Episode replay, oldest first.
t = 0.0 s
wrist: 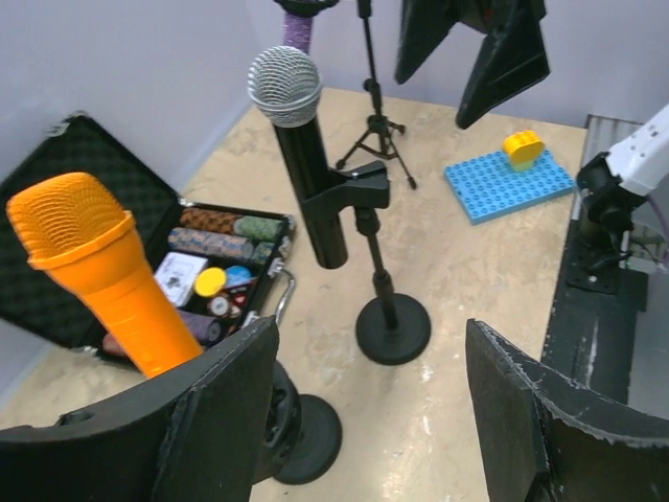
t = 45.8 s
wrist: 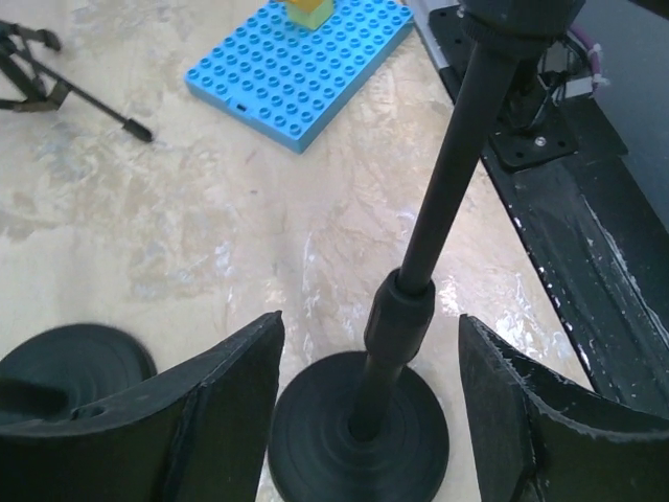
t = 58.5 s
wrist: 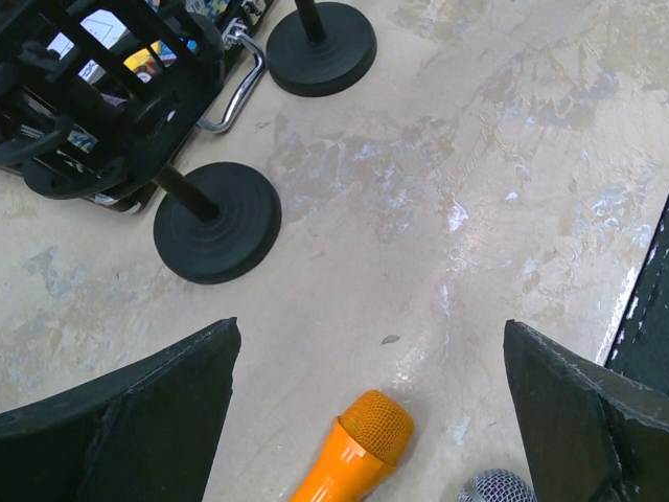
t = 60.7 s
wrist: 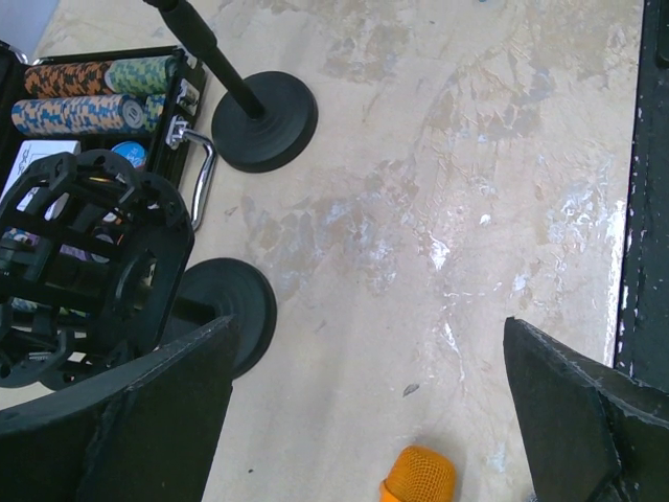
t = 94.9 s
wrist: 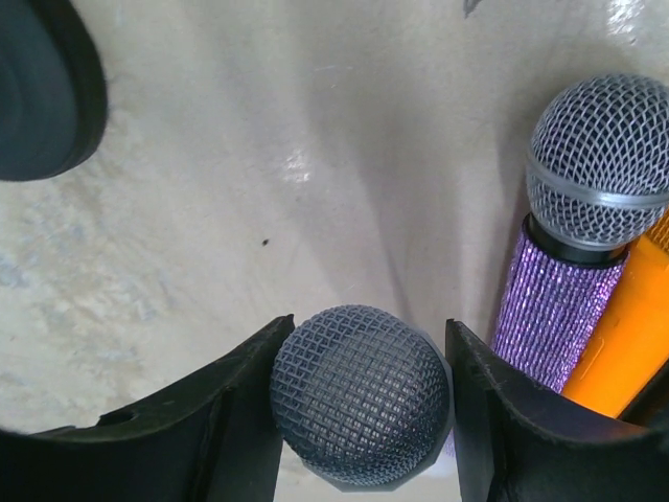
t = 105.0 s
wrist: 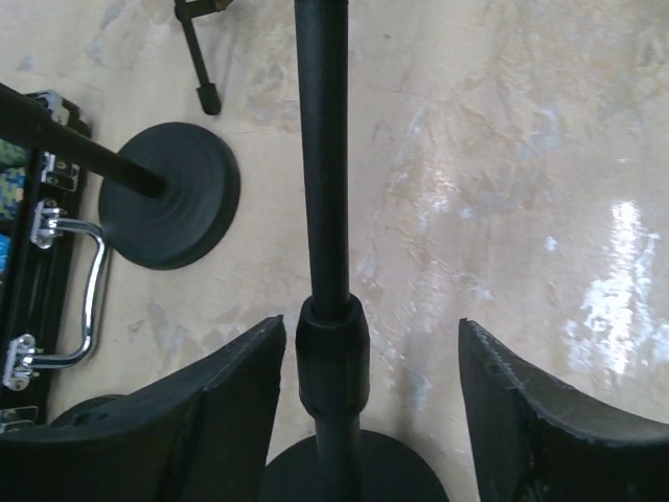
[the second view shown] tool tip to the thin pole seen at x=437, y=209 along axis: 18 mm
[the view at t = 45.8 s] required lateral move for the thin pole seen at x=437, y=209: right
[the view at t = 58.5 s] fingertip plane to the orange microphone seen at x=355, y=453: 8 mm
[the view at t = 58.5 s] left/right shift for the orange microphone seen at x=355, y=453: 15 mm to the left
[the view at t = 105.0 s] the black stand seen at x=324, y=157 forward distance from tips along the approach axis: 7 mm
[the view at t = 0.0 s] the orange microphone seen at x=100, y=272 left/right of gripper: left
